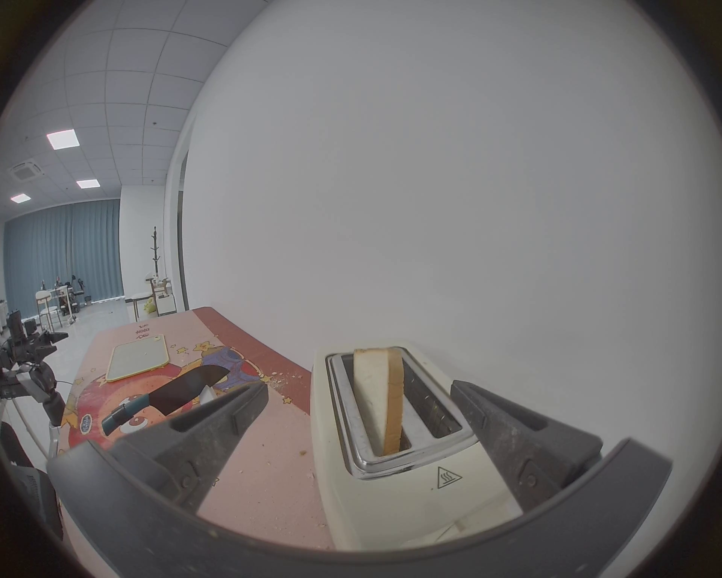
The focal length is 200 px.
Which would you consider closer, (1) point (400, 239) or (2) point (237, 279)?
(1) point (400, 239)

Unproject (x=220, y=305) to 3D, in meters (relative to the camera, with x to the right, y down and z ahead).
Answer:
(-0.620, 0.076, 0.749)

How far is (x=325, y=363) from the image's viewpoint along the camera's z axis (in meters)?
0.21

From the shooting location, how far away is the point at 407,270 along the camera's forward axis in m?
0.26

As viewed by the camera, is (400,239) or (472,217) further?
(400,239)

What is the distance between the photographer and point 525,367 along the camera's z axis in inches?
7.32

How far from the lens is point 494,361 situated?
0.685ft

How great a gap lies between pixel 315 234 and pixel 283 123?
0.32 meters

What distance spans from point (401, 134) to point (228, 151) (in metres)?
0.70

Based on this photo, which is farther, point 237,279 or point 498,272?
point 237,279

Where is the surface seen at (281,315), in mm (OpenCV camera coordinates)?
(-194, 66, 456)

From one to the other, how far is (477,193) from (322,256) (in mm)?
264

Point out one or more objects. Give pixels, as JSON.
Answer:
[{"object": "cream toaster", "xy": [391, 489]}]

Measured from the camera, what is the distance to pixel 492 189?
18.7 cm

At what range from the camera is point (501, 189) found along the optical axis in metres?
0.18

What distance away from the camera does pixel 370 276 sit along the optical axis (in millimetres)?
298

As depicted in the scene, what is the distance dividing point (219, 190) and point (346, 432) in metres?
0.91

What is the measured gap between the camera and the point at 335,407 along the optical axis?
14.3 cm
